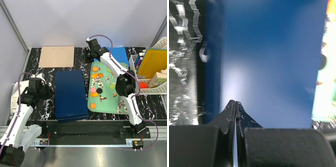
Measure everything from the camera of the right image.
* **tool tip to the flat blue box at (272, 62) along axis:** 8.2 cm
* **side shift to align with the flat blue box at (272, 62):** right by 5.5 cm
